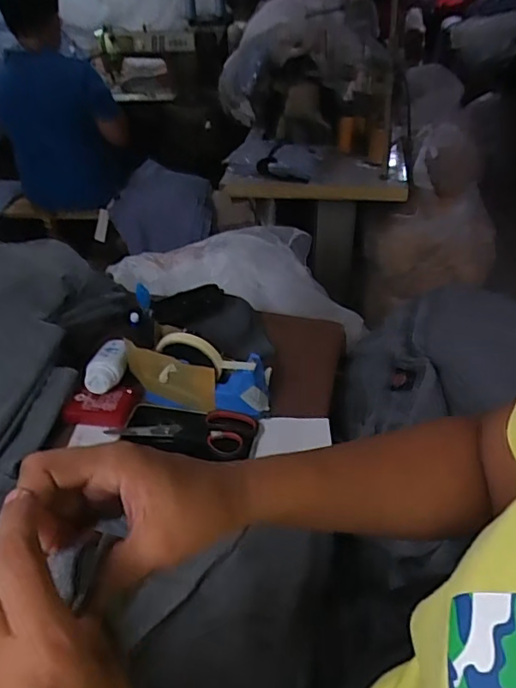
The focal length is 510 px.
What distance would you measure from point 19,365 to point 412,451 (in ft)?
1.623

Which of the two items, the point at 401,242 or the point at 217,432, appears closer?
the point at 217,432

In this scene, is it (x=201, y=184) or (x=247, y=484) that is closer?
(x=247, y=484)

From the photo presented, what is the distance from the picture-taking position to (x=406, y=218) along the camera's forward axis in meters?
1.347

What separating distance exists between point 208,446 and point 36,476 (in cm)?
37.7

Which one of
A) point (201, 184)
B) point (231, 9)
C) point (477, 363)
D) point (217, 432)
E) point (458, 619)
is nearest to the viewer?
point (458, 619)

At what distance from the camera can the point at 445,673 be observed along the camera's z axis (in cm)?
19.9

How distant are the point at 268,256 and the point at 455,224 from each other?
1.862 ft

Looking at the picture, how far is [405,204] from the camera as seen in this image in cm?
136.8

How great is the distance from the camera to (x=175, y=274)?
3.199 ft

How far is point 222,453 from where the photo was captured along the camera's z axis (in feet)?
1.980

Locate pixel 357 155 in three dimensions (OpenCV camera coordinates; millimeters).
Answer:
(300, -566, 1544)

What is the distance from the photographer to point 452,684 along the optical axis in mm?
194

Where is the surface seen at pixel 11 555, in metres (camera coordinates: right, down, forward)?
(-0.093, 0.080, 0.194)

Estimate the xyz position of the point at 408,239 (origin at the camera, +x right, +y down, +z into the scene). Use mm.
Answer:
(398, -275, 1358)

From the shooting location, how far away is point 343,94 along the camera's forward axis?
1407 mm

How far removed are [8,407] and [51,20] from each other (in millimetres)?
1564

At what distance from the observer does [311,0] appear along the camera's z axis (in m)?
1.610

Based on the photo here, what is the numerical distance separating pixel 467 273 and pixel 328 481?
3.855ft

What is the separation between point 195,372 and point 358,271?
906 millimetres

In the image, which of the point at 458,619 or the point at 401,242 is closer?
the point at 458,619

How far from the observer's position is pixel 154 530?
9.93 inches

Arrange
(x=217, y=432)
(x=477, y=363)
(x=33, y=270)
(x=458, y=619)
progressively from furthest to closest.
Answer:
1. (x=33, y=270)
2. (x=477, y=363)
3. (x=217, y=432)
4. (x=458, y=619)
